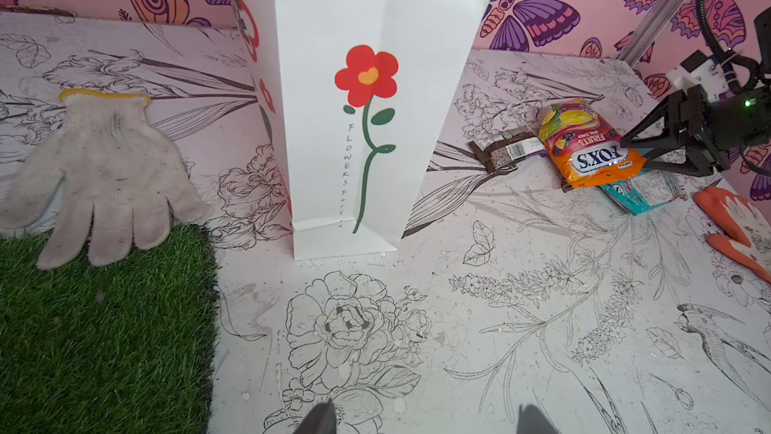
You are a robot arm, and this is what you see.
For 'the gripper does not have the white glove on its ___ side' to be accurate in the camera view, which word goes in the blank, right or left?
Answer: right
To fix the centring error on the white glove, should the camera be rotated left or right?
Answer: left
